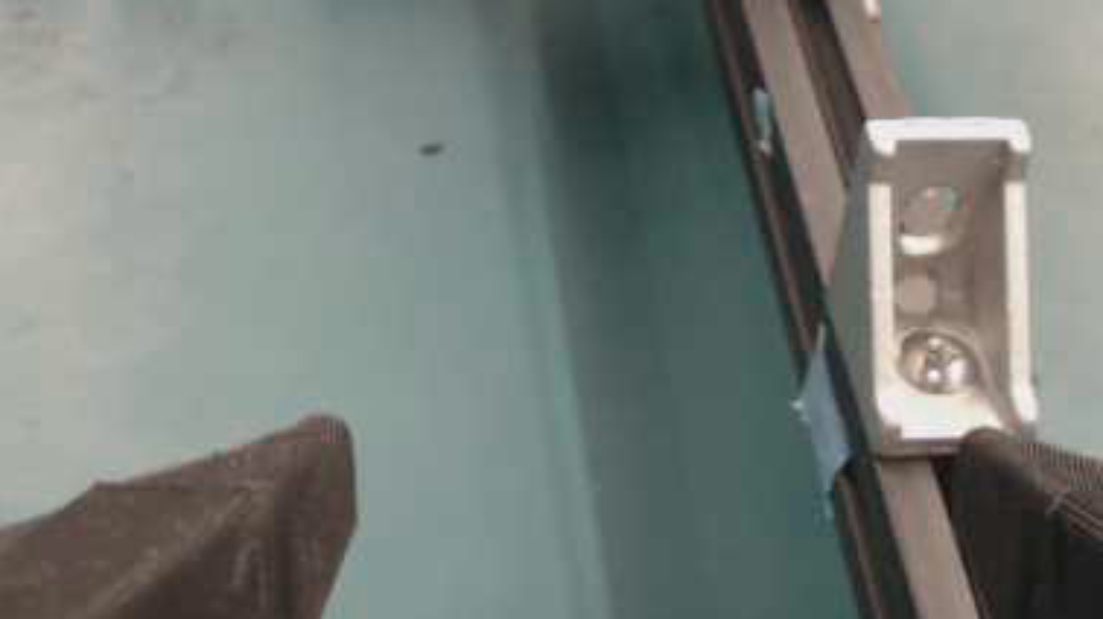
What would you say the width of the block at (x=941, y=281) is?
Approximately 0.024m
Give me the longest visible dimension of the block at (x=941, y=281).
Approximately 0.038m
